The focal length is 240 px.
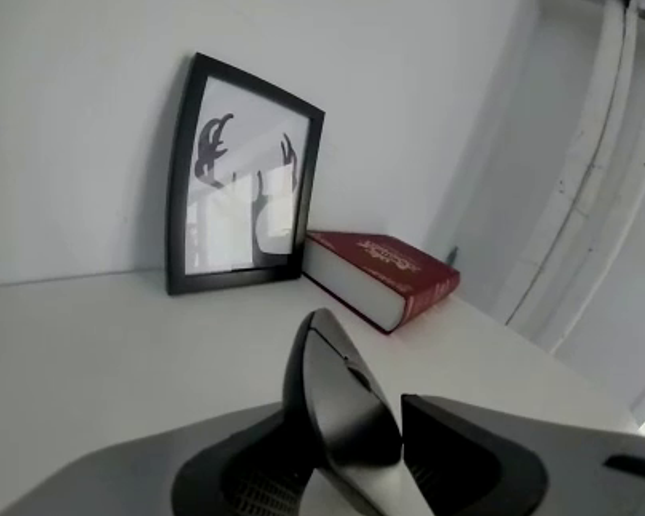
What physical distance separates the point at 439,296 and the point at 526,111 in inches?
37.42

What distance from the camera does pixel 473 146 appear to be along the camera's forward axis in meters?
0.614

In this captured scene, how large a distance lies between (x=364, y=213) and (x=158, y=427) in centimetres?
39.7

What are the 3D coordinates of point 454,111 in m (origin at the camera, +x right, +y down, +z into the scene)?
(0.290, -0.344, 0.456)

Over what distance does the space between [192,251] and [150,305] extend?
57mm

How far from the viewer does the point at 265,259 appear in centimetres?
26.0

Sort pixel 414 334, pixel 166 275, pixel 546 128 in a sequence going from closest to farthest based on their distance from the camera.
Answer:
pixel 166 275
pixel 414 334
pixel 546 128

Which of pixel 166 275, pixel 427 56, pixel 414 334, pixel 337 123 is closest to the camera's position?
pixel 166 275

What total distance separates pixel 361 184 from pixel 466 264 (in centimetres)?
75.0

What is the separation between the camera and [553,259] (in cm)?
52.0

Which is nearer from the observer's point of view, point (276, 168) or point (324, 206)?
point (276, 168)

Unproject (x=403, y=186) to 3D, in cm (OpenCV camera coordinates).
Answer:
(16.1, -14.8, 46.1)

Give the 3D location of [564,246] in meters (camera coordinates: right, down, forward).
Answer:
(0.696, -0.045, 0.496)

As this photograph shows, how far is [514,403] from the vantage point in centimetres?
17.6

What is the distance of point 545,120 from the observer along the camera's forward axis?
24.71 inches

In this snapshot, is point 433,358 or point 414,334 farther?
point 414,334

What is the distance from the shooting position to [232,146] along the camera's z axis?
0.673ft

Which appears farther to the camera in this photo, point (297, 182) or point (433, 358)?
point (297, 182)

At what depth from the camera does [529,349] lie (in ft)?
0.995

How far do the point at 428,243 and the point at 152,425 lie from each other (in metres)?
0.758

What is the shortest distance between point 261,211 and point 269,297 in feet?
0.289

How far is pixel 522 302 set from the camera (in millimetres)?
585

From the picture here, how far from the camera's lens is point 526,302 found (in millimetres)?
579
